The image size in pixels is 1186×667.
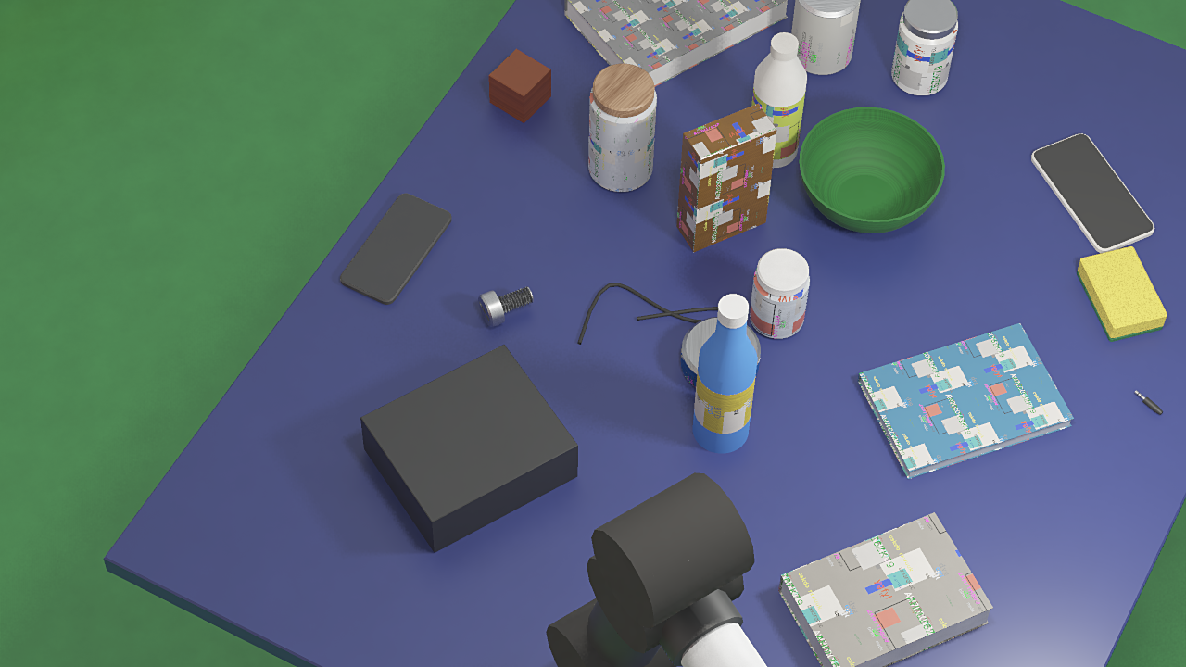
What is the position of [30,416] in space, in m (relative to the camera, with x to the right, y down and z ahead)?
(-0.791, 0.117, 3.592)

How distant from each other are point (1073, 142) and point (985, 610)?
64.2 cm

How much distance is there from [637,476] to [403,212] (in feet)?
1.398

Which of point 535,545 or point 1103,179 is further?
point 1103,179

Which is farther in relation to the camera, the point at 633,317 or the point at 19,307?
the point at 19,307

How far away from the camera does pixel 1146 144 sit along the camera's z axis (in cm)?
295.0

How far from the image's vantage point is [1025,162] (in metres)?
2.934

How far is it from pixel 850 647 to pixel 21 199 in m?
1.754

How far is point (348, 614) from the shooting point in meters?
2.595

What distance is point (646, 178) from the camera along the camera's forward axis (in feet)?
9.501

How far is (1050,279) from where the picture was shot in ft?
9.324

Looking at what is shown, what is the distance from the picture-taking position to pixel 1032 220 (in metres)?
2.887

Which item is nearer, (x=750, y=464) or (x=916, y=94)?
(x=750, y=464)

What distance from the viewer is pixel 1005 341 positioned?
9.104 feet

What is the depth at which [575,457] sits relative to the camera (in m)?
2.654

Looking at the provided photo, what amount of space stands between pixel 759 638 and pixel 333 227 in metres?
1.400

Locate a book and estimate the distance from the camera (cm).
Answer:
[965, 400], 273.1 cm

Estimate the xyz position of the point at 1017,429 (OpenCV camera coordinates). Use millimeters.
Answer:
(451, 102, 2712)

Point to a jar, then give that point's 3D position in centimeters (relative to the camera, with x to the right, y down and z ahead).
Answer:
(779, 294), at (19.9, -4.2, 271.9)
